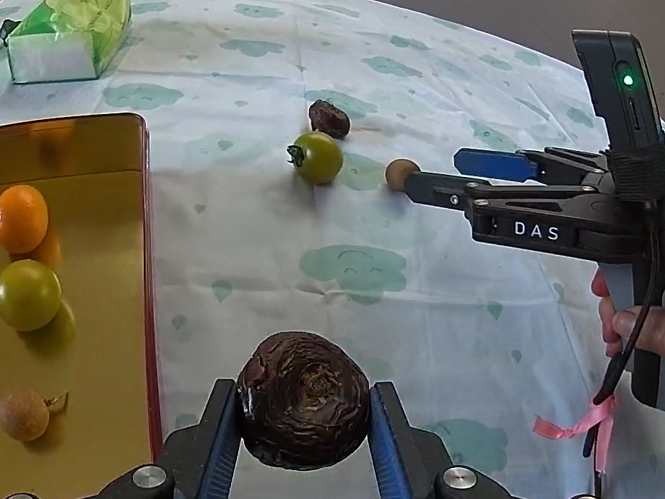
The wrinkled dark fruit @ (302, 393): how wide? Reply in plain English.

The width across the wrinkled dark fruit @ (302, 393) works out to 3.3 cm.

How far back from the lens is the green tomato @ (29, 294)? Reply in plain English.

From the viewpoint of this photo, the green tomato @ (29, 294) is 18.5 cm away.

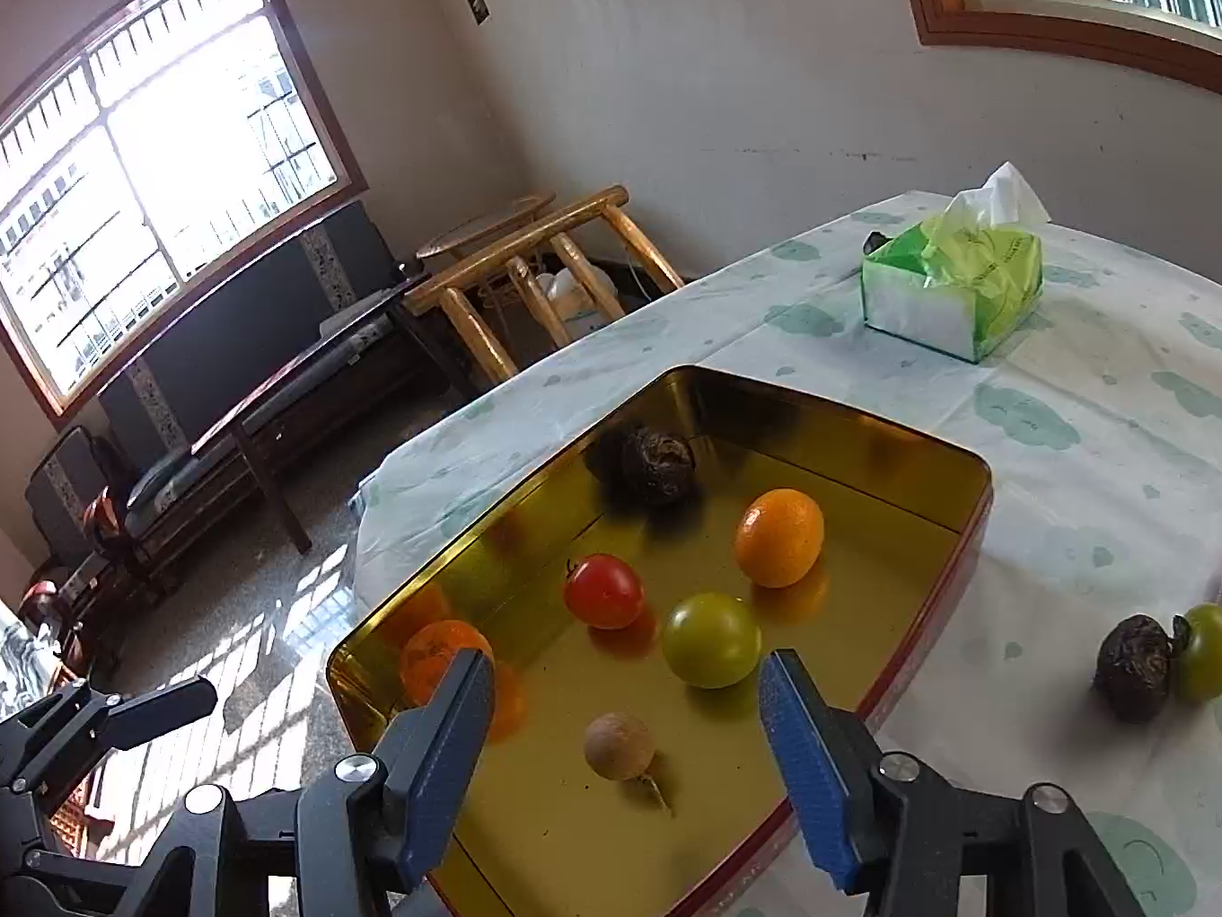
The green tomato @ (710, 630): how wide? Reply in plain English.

The width across the green tomato @ (710, 630) works out to 3.5 cm.

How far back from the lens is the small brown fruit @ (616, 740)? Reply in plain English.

From the viewpoint of this photo, the small brown fruit @ (616, 740) is 17.9 cm away.

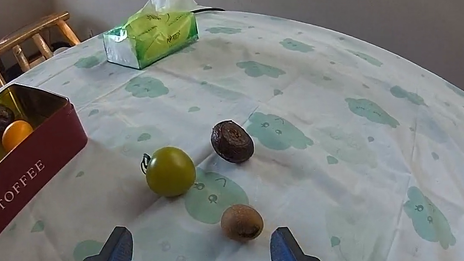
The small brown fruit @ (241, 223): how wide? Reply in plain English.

The width across the small brown fruit @ (241, 223) works out to 2.7 cm.

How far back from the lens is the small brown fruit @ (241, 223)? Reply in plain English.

From the viewpoint of this photo, the small brown fruit @ (241, 223) is 15.7 cm away.

